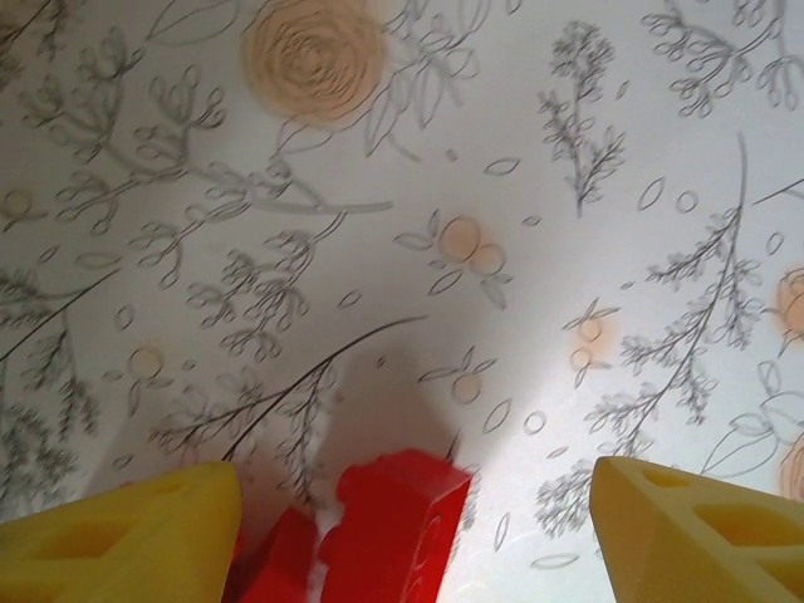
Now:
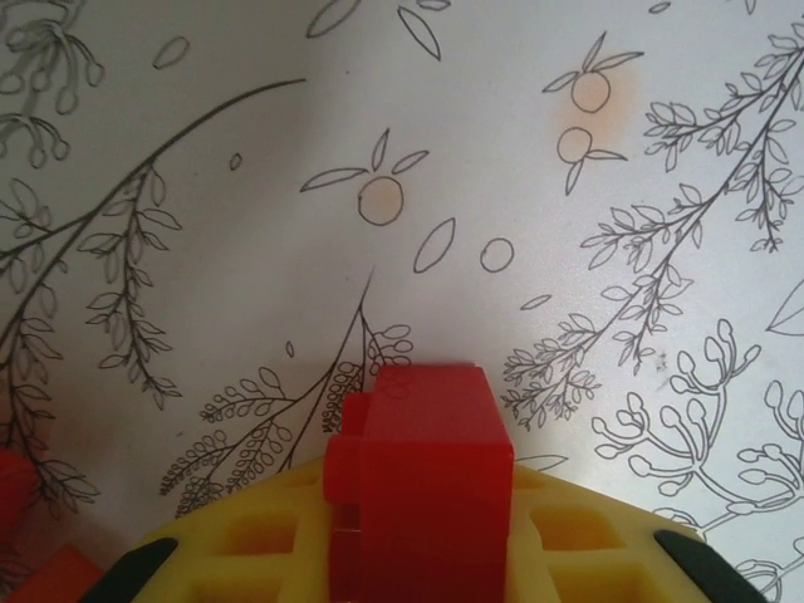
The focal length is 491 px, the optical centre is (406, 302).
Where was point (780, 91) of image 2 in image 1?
[696, 332]
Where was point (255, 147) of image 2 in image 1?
[393, 354]
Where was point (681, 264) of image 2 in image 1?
[645, 431]
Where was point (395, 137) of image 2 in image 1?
[477, 351]
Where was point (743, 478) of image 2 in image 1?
hidden
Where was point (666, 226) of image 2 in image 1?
[635, 408]
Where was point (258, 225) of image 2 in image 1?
[390, 400]
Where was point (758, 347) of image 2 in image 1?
hidden
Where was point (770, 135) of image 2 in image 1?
[693, 357]
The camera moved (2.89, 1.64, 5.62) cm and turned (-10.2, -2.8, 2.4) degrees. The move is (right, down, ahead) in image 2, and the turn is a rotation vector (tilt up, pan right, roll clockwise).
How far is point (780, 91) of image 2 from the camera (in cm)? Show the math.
Match in image 1: (696, 332)
Lens distortion: small
Corrected for the turn = (696, 332) rotated by (10.2, 2.8, -2.4) degrees = (731, 231)
Shift in y = 231 - 91 = 140 px
Pixels from centre = 231 - 302 = -71 px
Depth = (focal length * move down - pixels from centre * move ahead) / shift = (491 * 1.64 - (-71) * 5.62) / 140 = (805.24 - (-399.02)) / 140 = 1204.26 / 140 = 8.6 cm
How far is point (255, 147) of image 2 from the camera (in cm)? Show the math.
Match in image 1: (393, 354)
Lens distortion: small
Corrected for the turn = (393, 354) rotated by (10.2, 2.8, -2.4) degrees = (417, 266)
Shift in x = 417 - 255 = 162 px
Pixels from centre = 417 - 406 = 11 px
Depth = (focal length * move right - pixels from centre * move ahead) / shift = (491 * 2.89 - 11 * 5.62) / 162 = (1418.99 - 61.82) / 162 = 1357.17 / 162 = 8.4 cm
